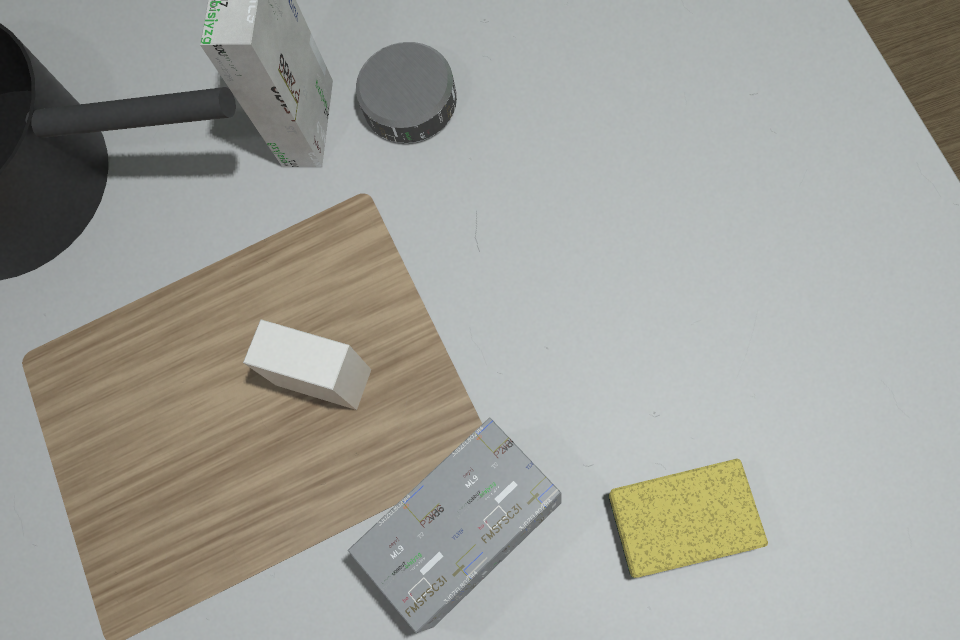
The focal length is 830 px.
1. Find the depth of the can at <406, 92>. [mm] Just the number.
707
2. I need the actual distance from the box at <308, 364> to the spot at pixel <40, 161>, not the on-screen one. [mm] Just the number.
282
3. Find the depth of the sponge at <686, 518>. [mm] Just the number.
586
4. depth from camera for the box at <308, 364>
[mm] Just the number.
598
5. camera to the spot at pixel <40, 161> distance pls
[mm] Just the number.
658
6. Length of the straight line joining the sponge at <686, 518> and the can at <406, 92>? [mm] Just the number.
413
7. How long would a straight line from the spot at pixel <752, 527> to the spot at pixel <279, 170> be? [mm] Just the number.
488
